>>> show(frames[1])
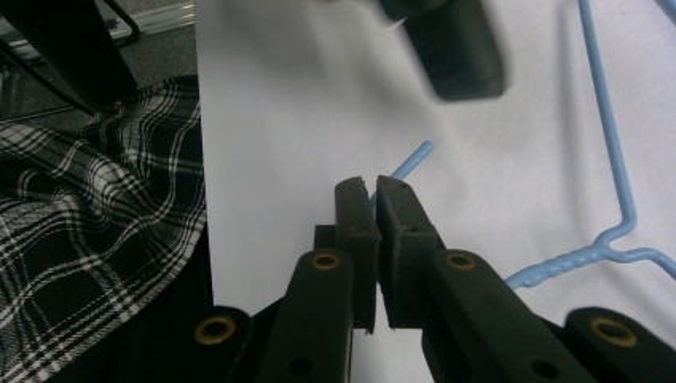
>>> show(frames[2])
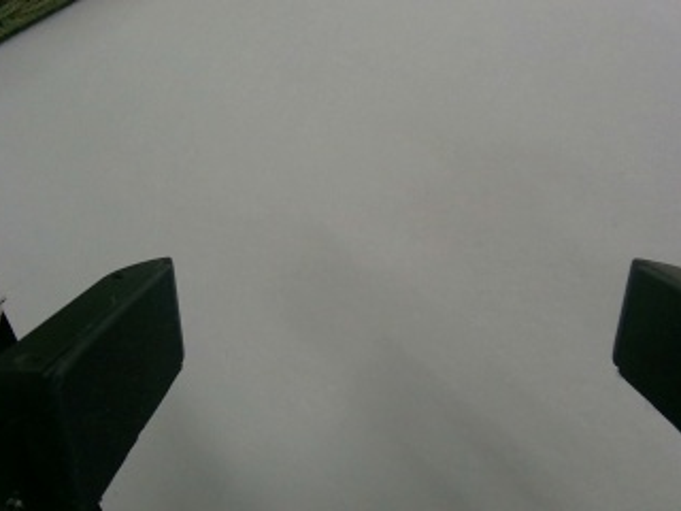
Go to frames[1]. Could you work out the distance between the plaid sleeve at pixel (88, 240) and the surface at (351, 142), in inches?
6.1 inches

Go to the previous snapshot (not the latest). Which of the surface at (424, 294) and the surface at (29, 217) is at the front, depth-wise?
The surface at (424, 294)

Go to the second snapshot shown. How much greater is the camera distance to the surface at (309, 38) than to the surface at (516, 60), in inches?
1.5 inches

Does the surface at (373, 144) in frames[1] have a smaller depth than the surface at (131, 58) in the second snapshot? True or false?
True

